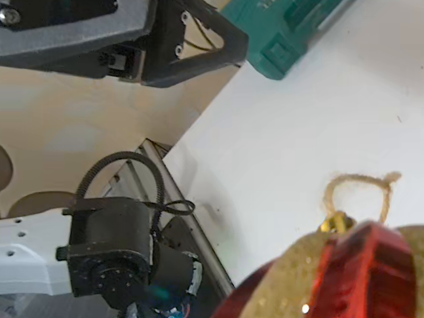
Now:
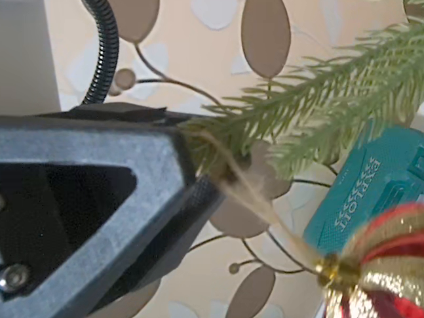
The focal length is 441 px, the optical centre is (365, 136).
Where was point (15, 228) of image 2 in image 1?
moved
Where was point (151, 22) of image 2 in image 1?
out of view
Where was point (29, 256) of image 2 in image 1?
moved
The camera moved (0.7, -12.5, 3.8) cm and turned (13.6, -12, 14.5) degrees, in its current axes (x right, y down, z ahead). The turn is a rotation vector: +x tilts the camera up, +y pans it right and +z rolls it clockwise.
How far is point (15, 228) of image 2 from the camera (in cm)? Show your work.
Same point in image 1: it moved, so can't triangulate
Depth ~ 13.7 cm
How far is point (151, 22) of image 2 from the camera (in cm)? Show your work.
Same point in image 1: out of view, so can't triangulate
Depth ~ 63.1 cm
